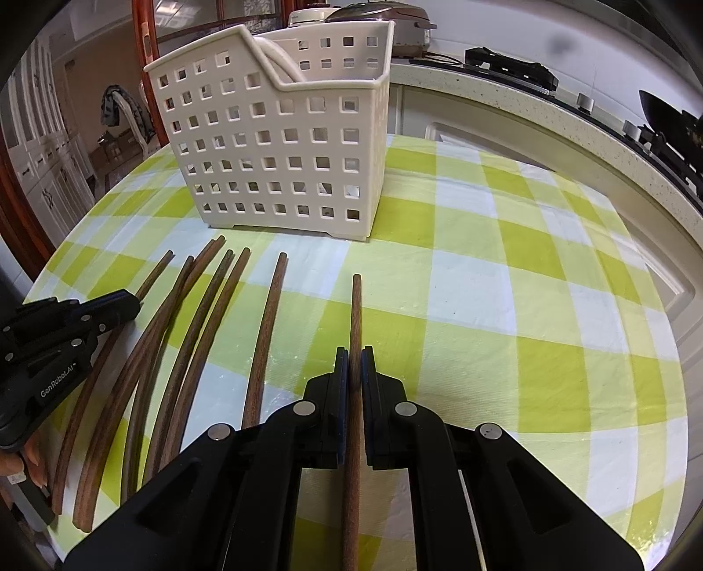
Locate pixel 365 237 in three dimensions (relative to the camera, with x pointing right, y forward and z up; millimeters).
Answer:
(8, 182, 36)

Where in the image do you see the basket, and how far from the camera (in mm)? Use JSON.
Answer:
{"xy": [281, 149], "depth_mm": 136}

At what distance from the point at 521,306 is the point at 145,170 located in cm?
54.2

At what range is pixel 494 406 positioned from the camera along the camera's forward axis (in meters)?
0.11

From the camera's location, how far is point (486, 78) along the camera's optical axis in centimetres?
32.3

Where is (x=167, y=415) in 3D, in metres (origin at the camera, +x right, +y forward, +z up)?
(-0.098, 0.107, -0.066)

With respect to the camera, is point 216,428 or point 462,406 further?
point 462,406

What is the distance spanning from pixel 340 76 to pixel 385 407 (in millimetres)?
206

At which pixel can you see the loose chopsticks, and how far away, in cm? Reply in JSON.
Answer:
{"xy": [193, 325], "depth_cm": 14.1}

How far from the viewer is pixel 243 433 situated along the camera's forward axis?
6.8 cm

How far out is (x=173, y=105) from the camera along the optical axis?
114 mm

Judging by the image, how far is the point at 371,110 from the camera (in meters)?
0.11

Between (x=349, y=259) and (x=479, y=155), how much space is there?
0.25 meters

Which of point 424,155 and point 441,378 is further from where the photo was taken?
point 424,155

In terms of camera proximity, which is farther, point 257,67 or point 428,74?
point 428,74

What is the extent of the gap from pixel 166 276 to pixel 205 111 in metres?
0.12

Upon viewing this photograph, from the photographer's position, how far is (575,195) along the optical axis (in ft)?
0.81

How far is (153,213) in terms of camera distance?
0.23 metres

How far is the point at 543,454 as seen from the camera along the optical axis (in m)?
0.09
